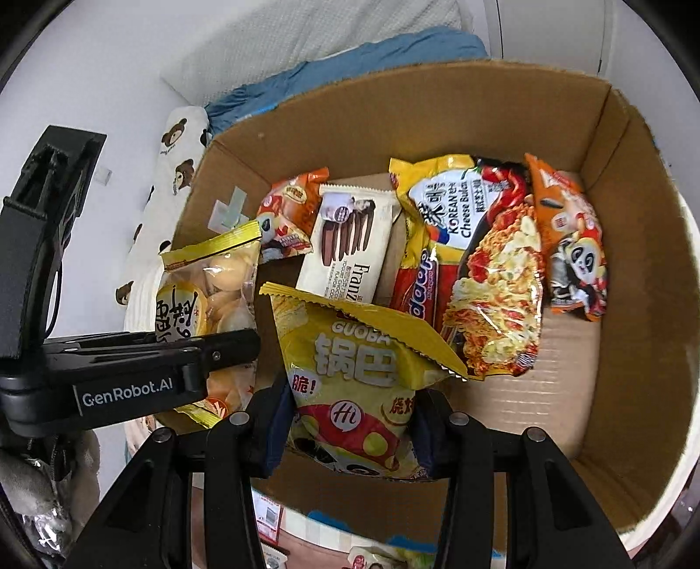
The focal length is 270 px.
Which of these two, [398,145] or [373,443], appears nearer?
[373,443]

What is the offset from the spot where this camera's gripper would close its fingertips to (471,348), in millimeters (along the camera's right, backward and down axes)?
(75, -21, -5)

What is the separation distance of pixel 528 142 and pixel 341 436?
0.23 metres

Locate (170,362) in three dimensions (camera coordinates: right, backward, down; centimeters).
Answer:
(-5.8, -7.3, 2.1)

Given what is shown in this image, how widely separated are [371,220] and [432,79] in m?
0.11

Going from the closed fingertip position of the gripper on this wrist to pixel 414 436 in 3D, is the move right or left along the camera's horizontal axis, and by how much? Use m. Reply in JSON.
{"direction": "right", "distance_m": 0.023}

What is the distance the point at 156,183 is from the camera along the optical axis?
917mm

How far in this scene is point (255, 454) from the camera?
63 millimetres

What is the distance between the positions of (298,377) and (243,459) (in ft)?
0.12

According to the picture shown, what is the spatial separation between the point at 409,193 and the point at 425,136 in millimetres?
50

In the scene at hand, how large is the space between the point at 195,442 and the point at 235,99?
152.2 cm

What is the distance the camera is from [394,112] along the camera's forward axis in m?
0.16

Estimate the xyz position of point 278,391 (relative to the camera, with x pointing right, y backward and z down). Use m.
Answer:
(-0.024, -0.089, 0.033)

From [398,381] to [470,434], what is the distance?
0.03 m

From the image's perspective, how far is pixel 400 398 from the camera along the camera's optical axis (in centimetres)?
8.6

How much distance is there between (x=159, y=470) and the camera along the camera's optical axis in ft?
0.15

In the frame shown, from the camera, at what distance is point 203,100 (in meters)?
1.07

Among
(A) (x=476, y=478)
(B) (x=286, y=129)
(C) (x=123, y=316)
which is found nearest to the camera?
(A) (x=476, y=478)

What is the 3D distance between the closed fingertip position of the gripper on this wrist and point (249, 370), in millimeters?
58

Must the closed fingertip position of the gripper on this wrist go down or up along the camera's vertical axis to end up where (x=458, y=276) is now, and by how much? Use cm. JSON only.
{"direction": "up", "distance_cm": 4.9}

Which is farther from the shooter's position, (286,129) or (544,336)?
(286,129)

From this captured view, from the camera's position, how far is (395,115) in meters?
0.16

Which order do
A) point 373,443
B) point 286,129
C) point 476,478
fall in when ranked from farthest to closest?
point 286,129
point 373,443
point 476,478

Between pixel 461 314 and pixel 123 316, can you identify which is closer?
pixel 461 314

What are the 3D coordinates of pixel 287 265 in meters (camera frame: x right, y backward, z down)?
(-0.053, -0.236, -0.028)

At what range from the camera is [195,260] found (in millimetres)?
143

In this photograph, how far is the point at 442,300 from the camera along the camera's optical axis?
157 millimetres
